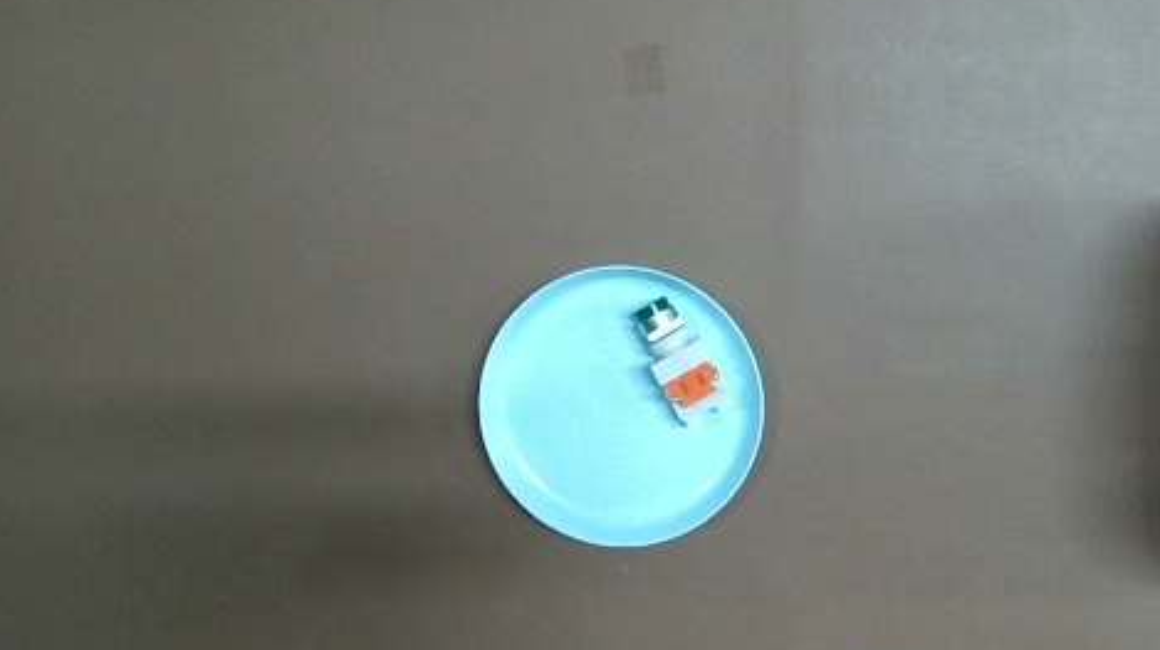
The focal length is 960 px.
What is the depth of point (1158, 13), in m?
0.581
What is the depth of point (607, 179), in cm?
61.1
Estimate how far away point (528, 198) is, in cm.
61.5
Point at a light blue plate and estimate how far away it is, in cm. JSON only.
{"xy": [589, 448], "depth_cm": 63.0}
